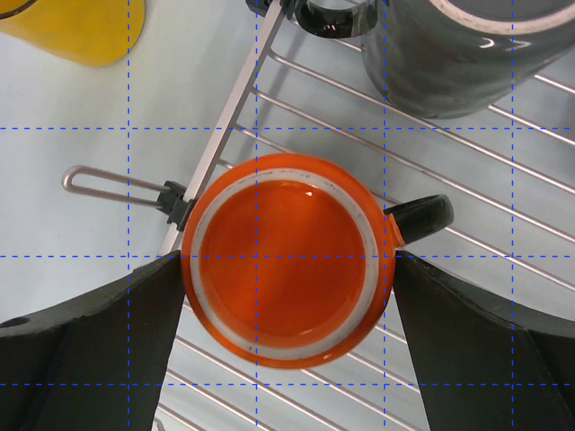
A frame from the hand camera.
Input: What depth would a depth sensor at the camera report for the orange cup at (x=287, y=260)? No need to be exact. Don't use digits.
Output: Thirteen centimetres
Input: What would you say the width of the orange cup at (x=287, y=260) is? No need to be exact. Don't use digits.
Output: Eight centimetres
